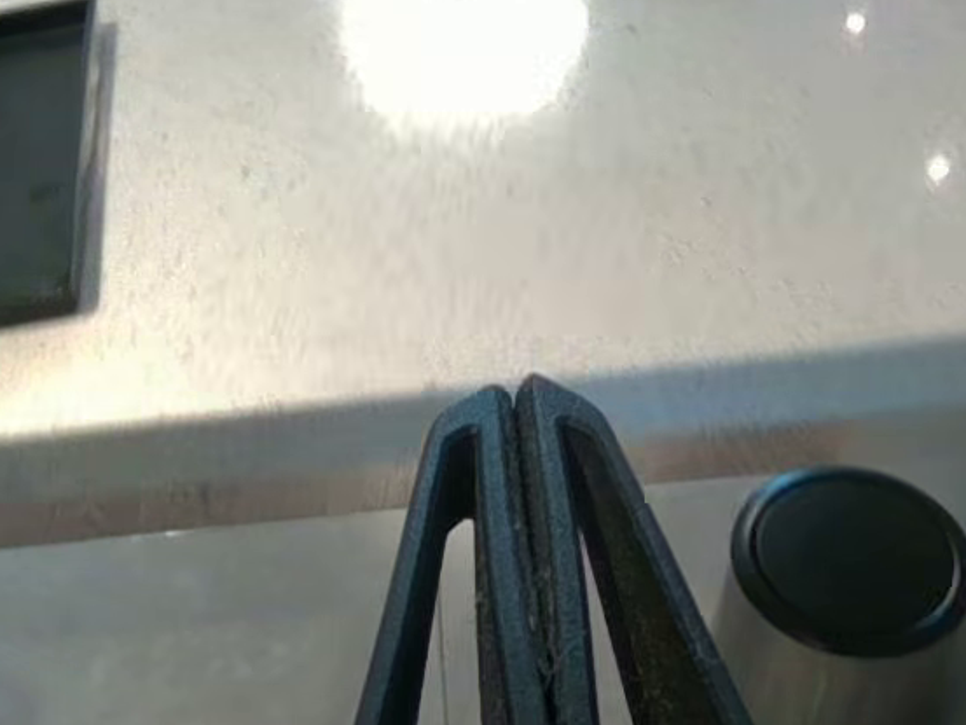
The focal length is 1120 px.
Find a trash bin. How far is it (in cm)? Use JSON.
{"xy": [851, 580], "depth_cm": 90.8}
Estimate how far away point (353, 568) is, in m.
1.31
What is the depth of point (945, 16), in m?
0.51
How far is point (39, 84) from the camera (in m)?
0.55
